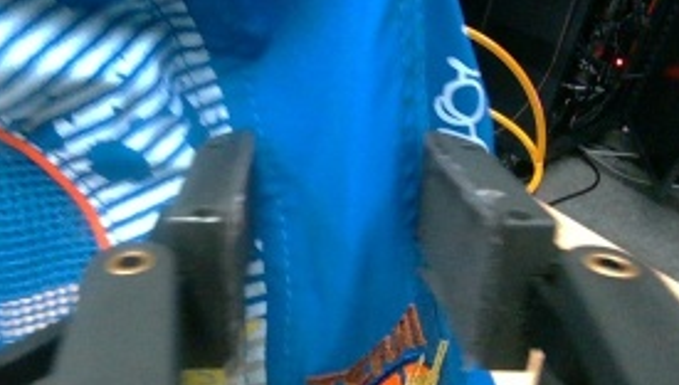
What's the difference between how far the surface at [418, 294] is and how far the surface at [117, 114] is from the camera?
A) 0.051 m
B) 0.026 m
B
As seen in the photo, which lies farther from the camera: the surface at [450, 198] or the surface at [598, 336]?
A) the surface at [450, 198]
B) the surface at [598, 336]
A
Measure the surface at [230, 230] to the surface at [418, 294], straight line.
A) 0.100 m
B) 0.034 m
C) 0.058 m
C
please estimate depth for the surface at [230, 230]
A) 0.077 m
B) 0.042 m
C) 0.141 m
A
